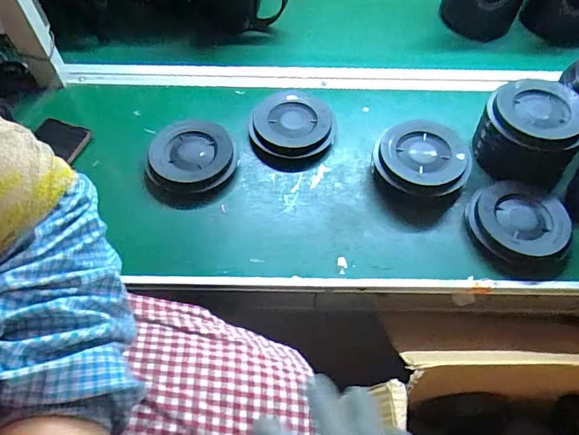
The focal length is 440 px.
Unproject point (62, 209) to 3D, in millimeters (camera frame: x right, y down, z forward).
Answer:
(-153, -5, 293)

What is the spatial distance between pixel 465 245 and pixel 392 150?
0.494 feet

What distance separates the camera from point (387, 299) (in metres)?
0.626

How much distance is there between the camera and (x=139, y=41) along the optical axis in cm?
74.3

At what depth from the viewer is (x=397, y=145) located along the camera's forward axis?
571 millimetres

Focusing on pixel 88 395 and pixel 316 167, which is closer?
pixel 88 395

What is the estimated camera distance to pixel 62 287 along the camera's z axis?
27.1cm

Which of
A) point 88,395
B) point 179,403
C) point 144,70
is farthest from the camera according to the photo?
point 144,70

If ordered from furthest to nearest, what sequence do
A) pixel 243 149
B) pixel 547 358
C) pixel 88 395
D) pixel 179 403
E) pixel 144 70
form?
pixel 144 70, pixel 243 149, pixel 547 358, pixel 179 403, pixel 88 395

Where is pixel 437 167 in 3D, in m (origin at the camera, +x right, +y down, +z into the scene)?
(0.187, -0.064, 0.550)

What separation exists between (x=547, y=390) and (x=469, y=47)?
60.2 centimetres

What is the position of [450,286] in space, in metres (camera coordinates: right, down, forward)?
(0.188, 0.080, 0.510)

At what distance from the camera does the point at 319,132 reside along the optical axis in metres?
0.603

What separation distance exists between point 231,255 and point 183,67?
13.43 inches

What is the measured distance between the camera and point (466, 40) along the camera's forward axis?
0.833 metres

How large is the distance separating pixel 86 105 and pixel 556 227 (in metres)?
0.677

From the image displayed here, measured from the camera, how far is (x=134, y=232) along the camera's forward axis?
1.801 ft

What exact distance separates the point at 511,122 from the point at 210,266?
41.5 centimetres

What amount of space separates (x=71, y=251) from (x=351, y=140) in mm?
434

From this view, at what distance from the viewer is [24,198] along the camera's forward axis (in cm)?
26.9

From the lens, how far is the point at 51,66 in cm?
64.2

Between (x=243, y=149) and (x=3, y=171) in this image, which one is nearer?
(x=3, y=171)

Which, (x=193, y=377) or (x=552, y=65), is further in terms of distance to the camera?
(x=552, y=65)
